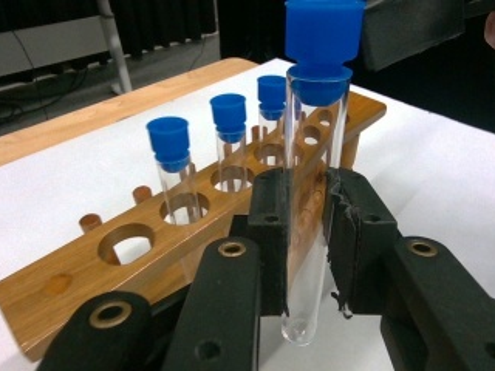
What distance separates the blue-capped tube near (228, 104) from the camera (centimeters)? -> 15.1 cm
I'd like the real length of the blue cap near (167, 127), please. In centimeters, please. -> 2.2 cm
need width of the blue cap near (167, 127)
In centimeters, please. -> 1.4 cm
